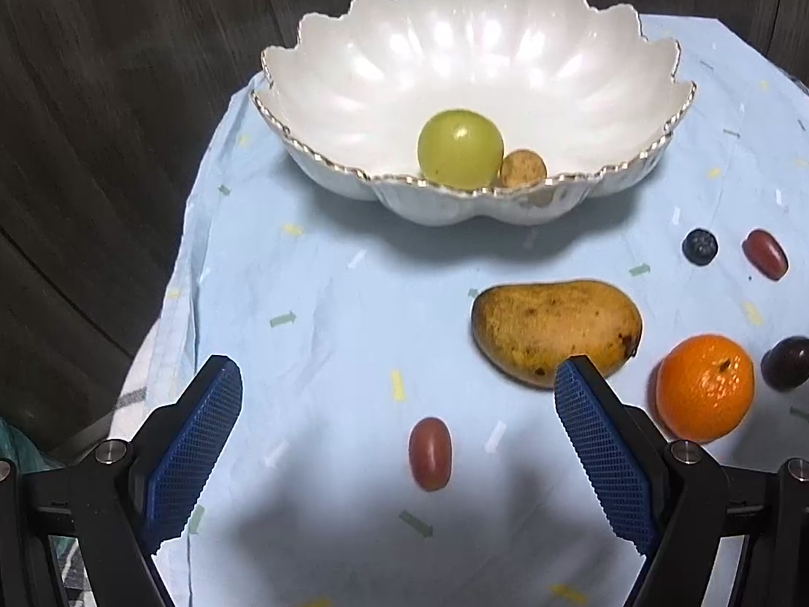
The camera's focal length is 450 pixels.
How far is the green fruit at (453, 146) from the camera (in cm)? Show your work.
Real span: about 4.6 cm
Endpoints: (419, 138), (502, 159)
Apparent span = sqrt((502 - 419)^2 + (159 - 138)^2) = 86 px
Distance from the camera = focal length * real span / apparent span = 450 * 4.6 / 86 = 24.1 cm
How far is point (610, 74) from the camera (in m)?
0.30
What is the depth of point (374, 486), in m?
0.17
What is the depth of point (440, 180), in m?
0.24
